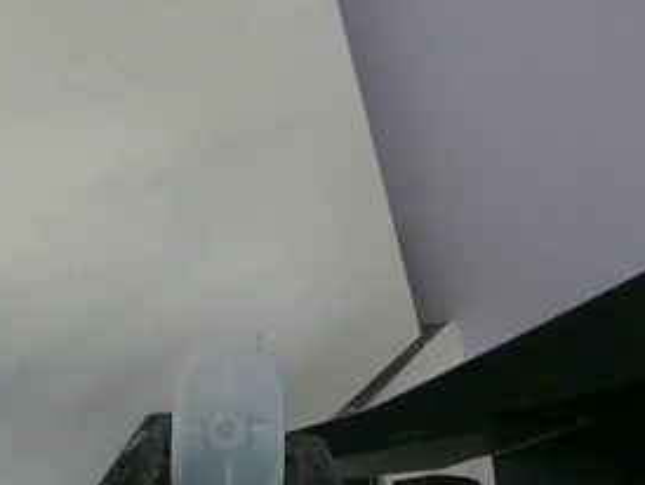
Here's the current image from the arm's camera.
> What's the camera depth reading for point (634, 377)?
Roughly 16.2 centimetres
> Who's closer to the camera, point (577, 293) or point (74, 469)?
Point (74, 469)
> Who is nearer to the camera, point (67, 41) or point (516, 140)?
Point (67, 41)
